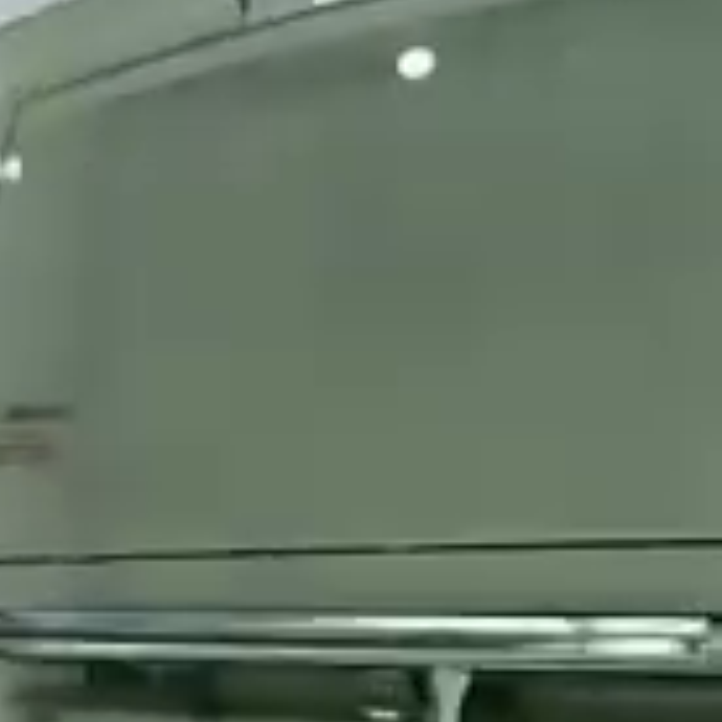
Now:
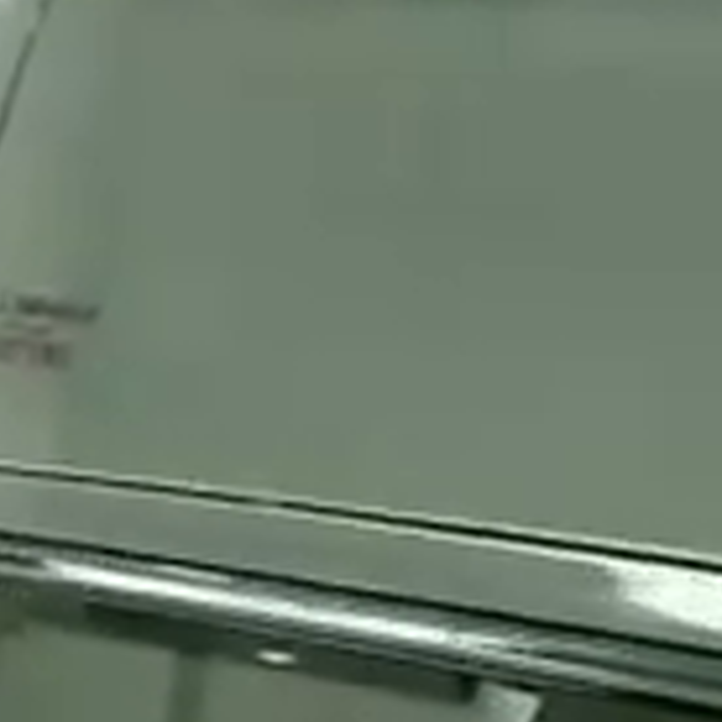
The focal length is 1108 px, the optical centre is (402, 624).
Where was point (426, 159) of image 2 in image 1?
[344, 220]
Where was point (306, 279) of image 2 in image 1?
[251, 348]
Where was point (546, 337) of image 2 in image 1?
[466, 361]
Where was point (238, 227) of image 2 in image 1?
[188, 311]
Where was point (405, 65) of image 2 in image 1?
[318, 139]
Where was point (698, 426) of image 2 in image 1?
[614, 417]
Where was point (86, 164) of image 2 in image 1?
[55, 278]
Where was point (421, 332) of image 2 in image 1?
[355, 377]
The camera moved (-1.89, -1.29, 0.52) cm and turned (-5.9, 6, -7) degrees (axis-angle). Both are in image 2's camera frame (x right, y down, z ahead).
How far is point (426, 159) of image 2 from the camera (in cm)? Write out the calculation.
Match in image 1: (344, 220)
Lens distortion: too large to triangulate
Depth ≈ 13.8 cm
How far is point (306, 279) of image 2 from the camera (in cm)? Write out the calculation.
Match in image 1: (251, 348)
Lens distortion: too large to triangulate
Depth ≈ 14.2 cm
